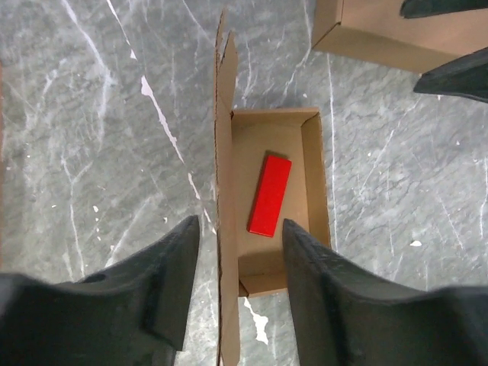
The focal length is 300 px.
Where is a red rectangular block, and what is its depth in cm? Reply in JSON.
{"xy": [271, 187], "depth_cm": 32.6}
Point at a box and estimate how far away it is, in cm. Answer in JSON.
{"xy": [367, 30], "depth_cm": 30.0}
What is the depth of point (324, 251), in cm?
10.2
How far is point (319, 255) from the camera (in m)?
0.097
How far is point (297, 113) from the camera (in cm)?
30.0
